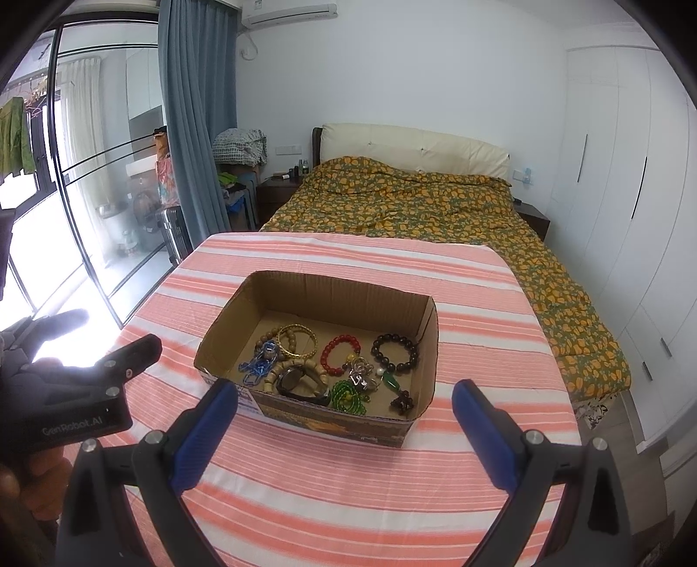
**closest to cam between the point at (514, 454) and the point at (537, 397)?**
The point at (514, 454).

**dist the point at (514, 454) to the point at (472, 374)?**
About 13.7 inches.

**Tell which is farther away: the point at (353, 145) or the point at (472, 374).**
Looks like the point at (353, 145).

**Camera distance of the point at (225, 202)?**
That's 73.9 inches.

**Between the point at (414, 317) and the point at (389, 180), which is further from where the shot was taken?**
The point at (389, 180) sits farther back.

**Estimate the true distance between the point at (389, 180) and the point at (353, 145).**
They're about 17.9 inches apart.

